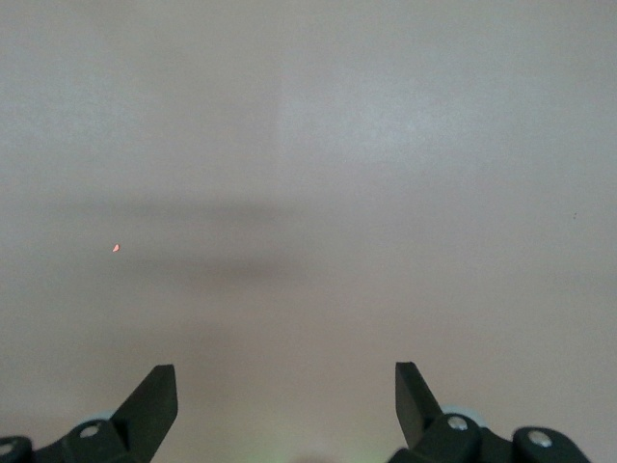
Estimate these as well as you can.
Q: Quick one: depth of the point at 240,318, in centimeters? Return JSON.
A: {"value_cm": 62.1}
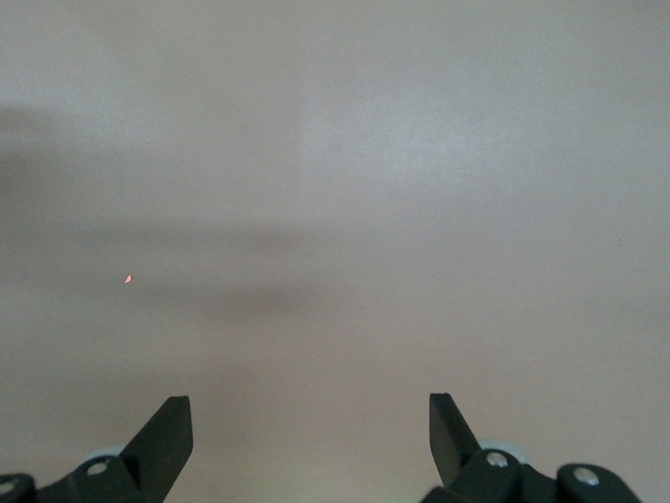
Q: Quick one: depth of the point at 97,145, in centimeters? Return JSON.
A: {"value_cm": 58.0}
